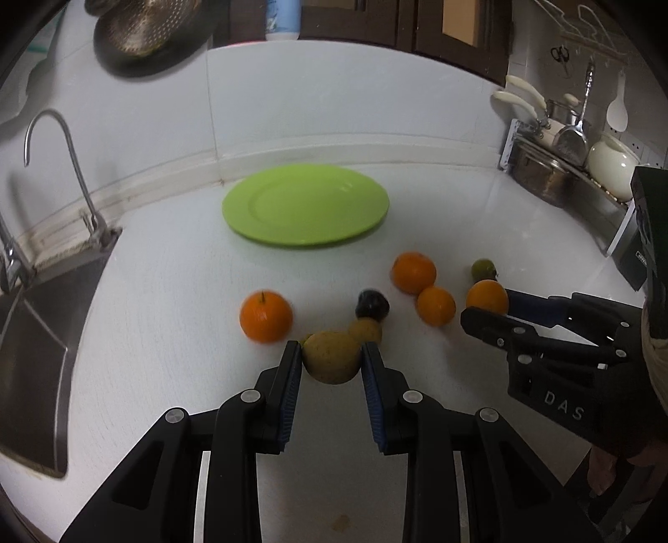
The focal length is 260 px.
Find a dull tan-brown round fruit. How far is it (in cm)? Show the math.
Position in the image: (332, 355)
Opposite edges: (331, 331), (331, 384)
Size in pixels = 384 - 331 = 53 px
True size ≈ 2.4 cm
Distance = focal length · true size / size in pixels = 260 · 2.4 / 53 = 11.8 cm
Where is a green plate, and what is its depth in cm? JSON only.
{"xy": [295, 204], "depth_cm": 33.0}
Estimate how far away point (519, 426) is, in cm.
13.7
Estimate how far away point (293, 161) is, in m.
0.419
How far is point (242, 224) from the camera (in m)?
0.272
